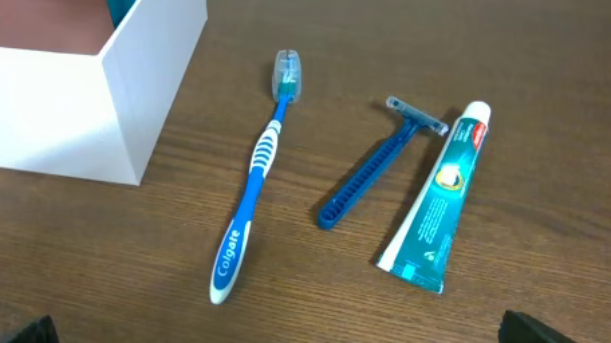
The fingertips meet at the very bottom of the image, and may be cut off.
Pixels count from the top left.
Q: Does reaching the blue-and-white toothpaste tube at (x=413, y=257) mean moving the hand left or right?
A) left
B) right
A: B
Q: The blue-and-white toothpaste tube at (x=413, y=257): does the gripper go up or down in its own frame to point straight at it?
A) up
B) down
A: B
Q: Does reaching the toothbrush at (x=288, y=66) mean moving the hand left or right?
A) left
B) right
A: B
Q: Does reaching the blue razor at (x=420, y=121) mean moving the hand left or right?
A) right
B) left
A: A
